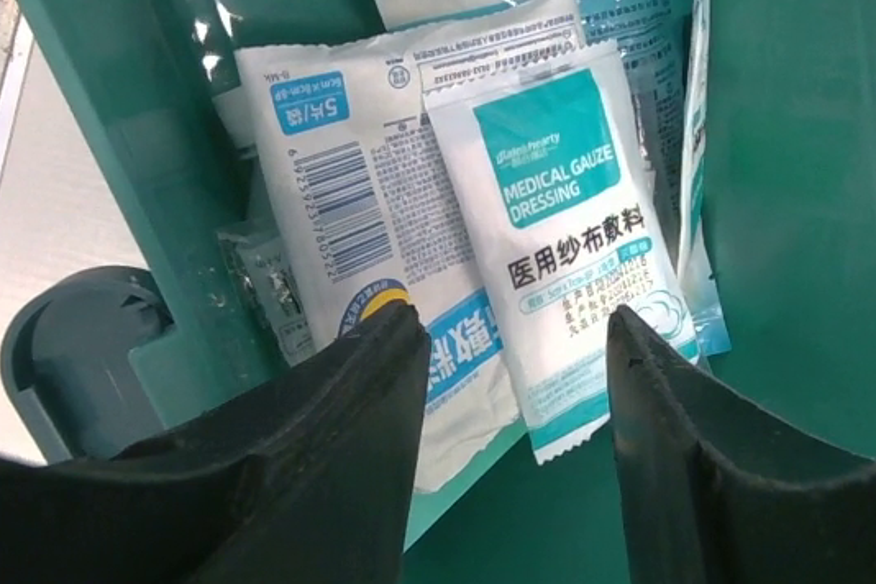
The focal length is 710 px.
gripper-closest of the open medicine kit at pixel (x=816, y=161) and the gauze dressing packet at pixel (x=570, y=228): The gauze dressing packet
